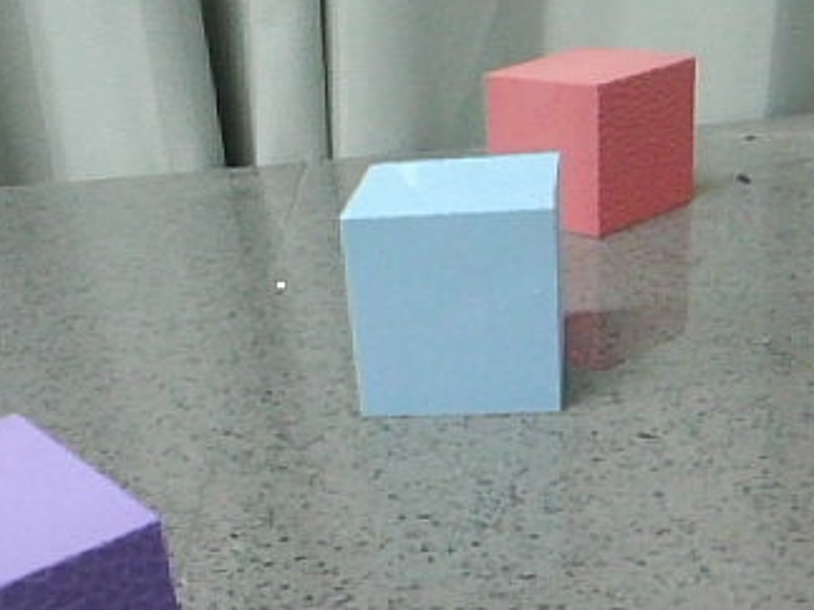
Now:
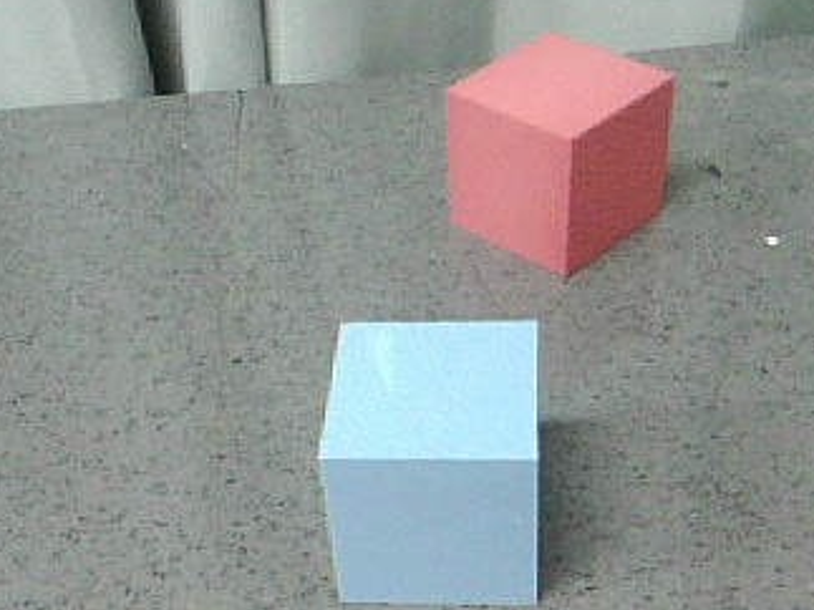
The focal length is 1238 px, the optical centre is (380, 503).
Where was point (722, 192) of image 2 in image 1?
[751, 189]
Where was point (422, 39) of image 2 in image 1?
[471, 128]
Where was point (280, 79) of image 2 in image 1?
[340, 154]
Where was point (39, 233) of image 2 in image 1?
[107, 236]
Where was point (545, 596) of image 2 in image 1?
[570, 405]
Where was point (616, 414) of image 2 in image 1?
[645, 306]
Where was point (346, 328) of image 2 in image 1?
[375, 167]
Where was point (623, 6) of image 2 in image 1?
hidden
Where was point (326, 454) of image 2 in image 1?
[347, 218]
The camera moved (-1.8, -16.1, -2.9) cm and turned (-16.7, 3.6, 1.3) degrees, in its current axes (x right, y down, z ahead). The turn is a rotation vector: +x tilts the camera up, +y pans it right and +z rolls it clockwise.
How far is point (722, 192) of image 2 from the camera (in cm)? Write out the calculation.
In image 1: (751, 189)
Lens distortion: small
Corrected for the turn = (751, 189) rotated by (16.7, -3.6, -1.3) degrees = (697, -238)
Disparity in y = -238 - 192 = -430 px
Pixels from centre = -238 - 503 = -741 px
Depth = (focal length · move down - pixels from centre · move ahead) / disparity = (1238 · (-16.1) - (-741) · (-2.9)) / (-430) = (-19931.8 - 2148.9) / (-430) = -22080.7 / (-430) = 51.4 cm
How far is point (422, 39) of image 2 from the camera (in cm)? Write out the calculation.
In image 1: (471, 128)
Lens distortion: small
Corrected for the turn = (471, 128) rotated by (16.7, -3.6, -1.3) degrees = (386, -318)
Disparity in y = -318 - 39 = -357 px
Pixels from centre = -318 - 503 = -821 px
Depth = (focal length · move down - pixels from centre · move ahead) / disparity = (1238 · (-16.1) - (-821) · (-2.9)) / (-357) = (-19931.8 - 2380.9) / (-357) = -22312.7 / (-357) = 62.5 cm
